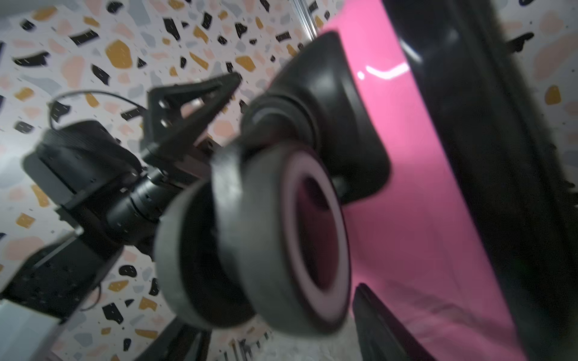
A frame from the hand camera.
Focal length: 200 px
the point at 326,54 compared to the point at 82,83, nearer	point at 326,54
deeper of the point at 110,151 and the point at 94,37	point at 94,37
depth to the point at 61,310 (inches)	7.6
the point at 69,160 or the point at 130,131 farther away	point at 130,131
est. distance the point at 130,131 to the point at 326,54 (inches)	23.4
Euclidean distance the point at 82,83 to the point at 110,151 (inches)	17.7
